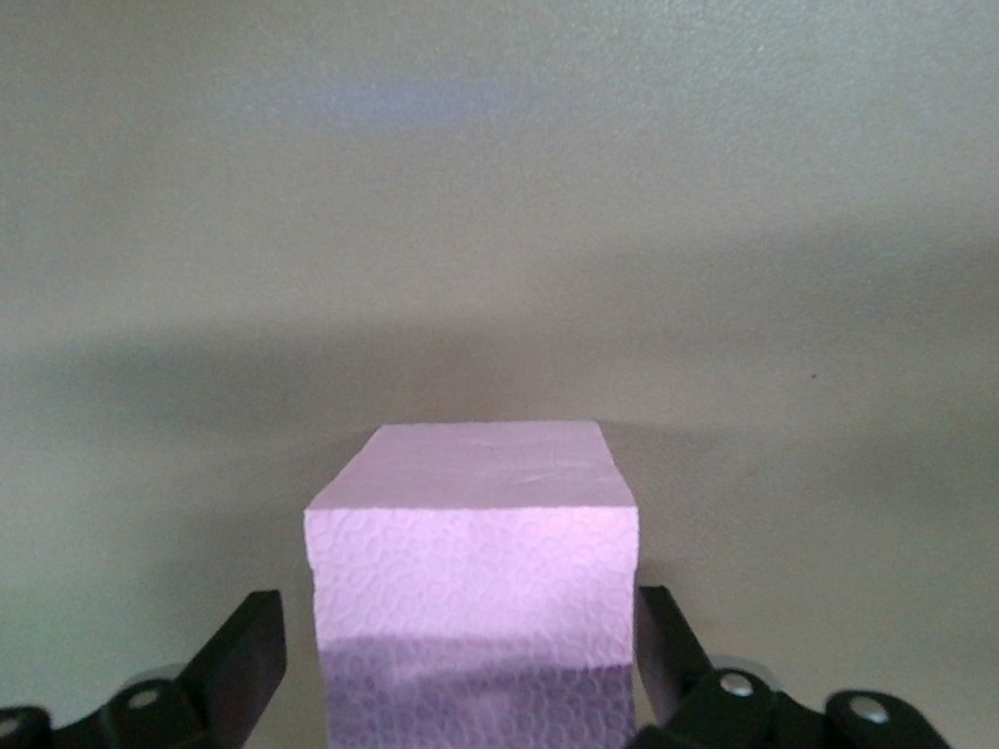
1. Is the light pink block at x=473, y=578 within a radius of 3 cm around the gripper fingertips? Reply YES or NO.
NO
